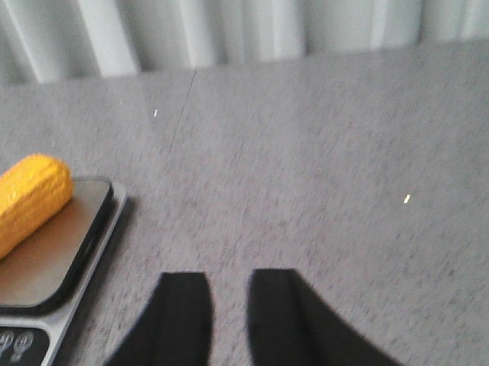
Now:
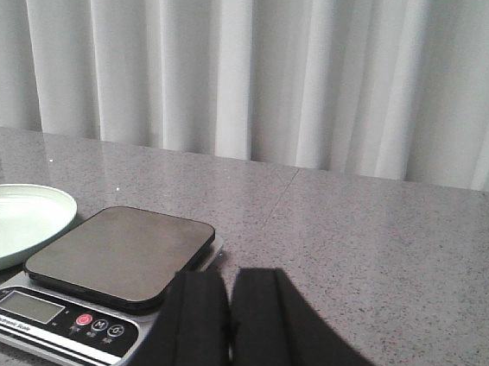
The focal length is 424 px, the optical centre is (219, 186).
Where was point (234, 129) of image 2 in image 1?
[113, 40]
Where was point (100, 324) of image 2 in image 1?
[4, 339]
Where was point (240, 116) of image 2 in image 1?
[114, 22]
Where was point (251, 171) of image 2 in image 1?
[145, 86]
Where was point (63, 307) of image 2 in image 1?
out of view
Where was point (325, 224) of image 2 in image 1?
[233, 131]
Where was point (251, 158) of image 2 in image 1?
[142, 69]
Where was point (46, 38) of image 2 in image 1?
out of view
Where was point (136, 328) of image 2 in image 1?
[46, 332]
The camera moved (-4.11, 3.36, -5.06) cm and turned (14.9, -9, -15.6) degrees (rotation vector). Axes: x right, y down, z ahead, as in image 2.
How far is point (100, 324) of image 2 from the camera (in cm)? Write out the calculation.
Same point in image 1: (4, 339)
Lens distortion: small
Without the rotation = (4, 339) rotated by (-14.9, 9, 15.6) degrees = (14, 399)
Parallax in x = 14 - 100 = -86 px
Pixels from centre = 14 - 219 = -205 px
Depth = (focal length * move right - pixels from centre * move ahead) / parallax = (424 * (-4.11) - (-205) * (-5.06)) / (-86) = (-1742.64 - 1037.3) / (-86) = -2779.94 / (-86) = 32.3 cm
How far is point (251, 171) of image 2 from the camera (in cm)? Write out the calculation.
Same point in image 1: (145, 86)
Lens distortion: small
Without the rotation = (145, 86) rotated by (-14.9, 9, 15.6) degrees = (227, 191)
Parallax in x = 227 - 251 = -24 px
Pixels from centre = 227 - 219 = 8 px
Depth = (focal length * move right - pixels from centre * move ahead) / parallax = (424 * (-4.11) - 8 * (-5.06)) / (-24) = (-1742.64 - (-40.48)) / (-24) = -1702.16 / (-24) = 70.9 cm
